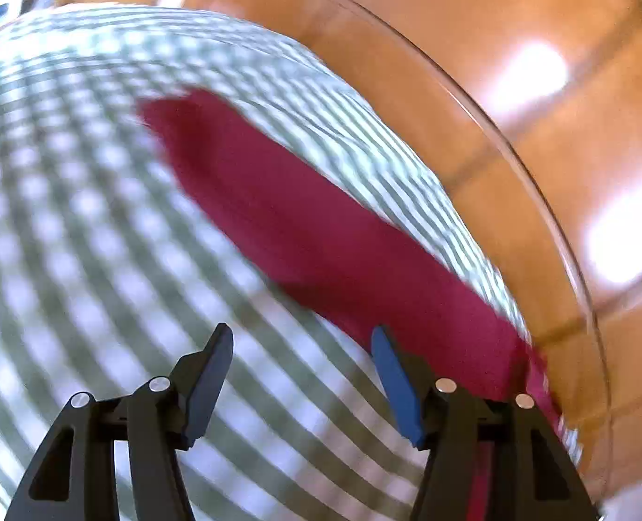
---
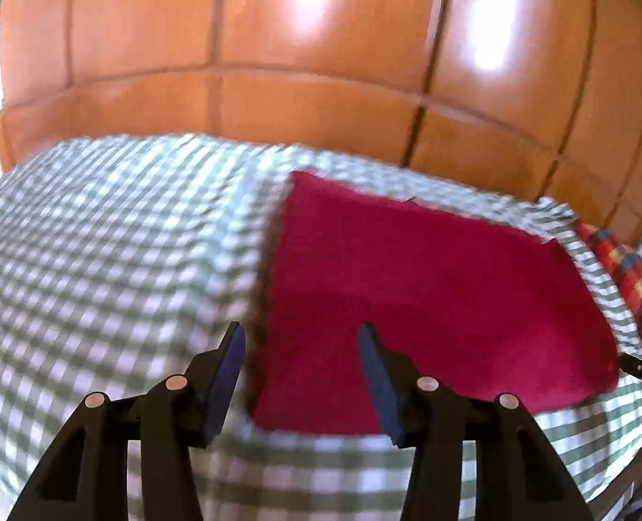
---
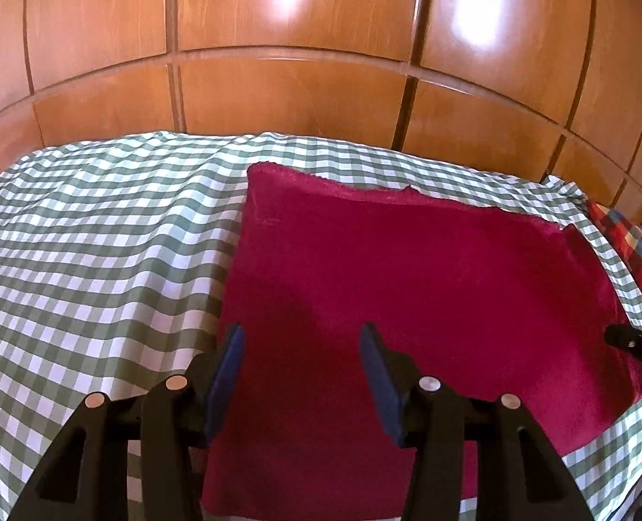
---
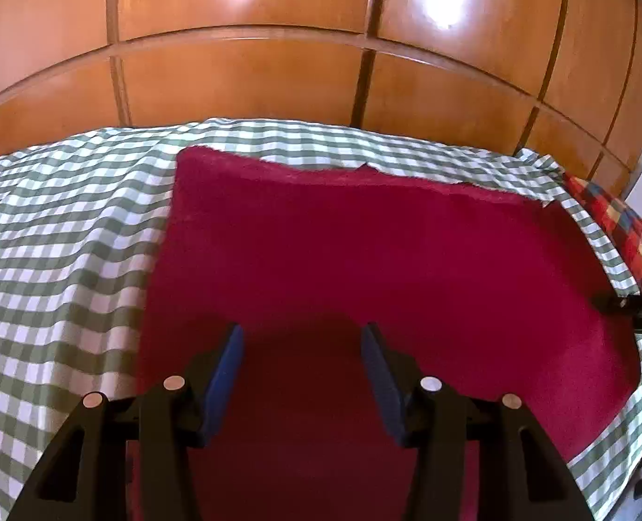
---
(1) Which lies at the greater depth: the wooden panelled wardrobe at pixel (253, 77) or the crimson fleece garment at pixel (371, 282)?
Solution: The wooden panelled wardrobe.
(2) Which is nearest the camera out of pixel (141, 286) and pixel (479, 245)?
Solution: Pixel (141, 286).
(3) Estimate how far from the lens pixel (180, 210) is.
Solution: 17.1 cm.
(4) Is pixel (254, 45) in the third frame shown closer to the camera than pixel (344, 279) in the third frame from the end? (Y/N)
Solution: N.
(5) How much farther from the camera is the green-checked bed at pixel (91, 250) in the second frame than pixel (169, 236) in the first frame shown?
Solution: 10.6 cm.
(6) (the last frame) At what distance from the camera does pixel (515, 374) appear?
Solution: 14.1 cm.
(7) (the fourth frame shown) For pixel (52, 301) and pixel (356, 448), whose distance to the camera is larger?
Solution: Pixel (52, 301).
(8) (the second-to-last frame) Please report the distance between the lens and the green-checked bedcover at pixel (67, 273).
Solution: 19.5 cm.
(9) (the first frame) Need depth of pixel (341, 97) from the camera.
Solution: 36.8 cm.
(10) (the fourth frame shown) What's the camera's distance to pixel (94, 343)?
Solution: 13.4 cm.
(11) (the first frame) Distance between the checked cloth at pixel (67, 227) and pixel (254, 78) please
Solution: 25.5 cm.
